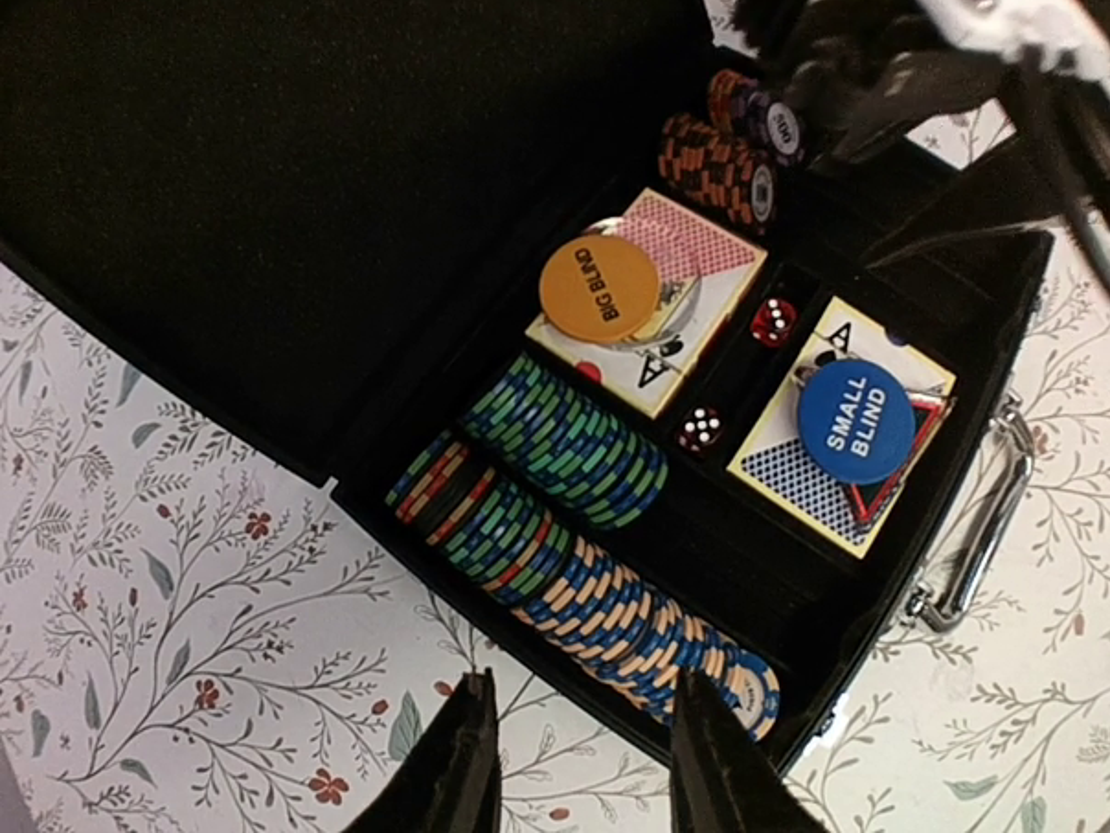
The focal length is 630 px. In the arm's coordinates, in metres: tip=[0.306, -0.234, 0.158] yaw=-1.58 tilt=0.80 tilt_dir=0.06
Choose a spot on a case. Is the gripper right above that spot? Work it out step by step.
Case: at (296, 171)
Spot straight below the gripper: (607, 651)
Gap right in the image ~ -0.099 m
Gap up in the image ~ 0.146 m
Image right, in the arm's axes = (cos(yaw), sin(yaw)) = (cos(-1.58), sin(-1.58)) = (-0.009, -1.000)
Image up, in the arm's axes = (-sin(yaw), cos(yaw)) = (1.000, -0.009)
Move = gap right * image right + gap up * image up = -0.099 * (-0.009, -1.000) + 0.146 * (1.000, -0.009) = (0.147, 0.098) m
Target = tip + move = (0.306, -0.234) + (0.147, 0.098) = (0.453, -0.136) m
Length of the move = sqrt(0.147**2 + 0.098**2) = 0.177 m
Lined up (within 0.02 m)? 0.177 >= 0.02, so no
